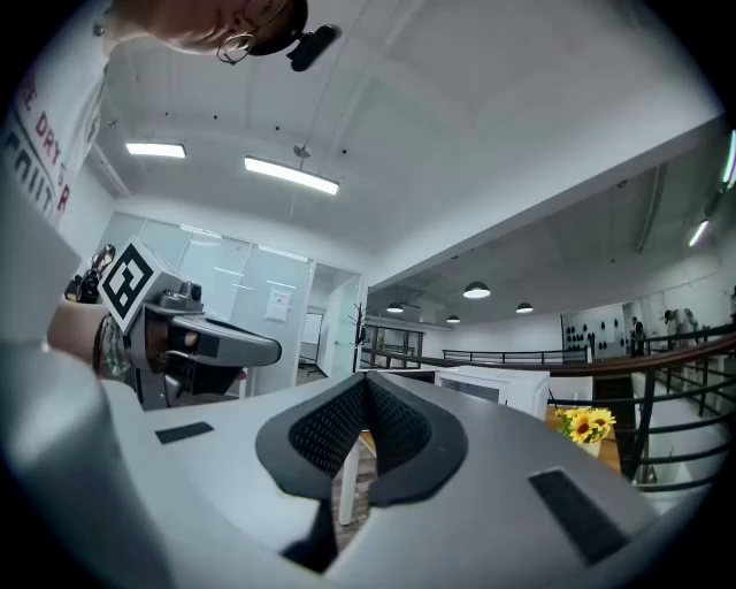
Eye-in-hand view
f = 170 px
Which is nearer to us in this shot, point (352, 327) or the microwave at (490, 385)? The microwave at (490, 385)
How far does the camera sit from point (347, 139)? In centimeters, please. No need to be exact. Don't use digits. One hundred ninety-one centimetres
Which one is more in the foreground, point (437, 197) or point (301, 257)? Point (437, 197)
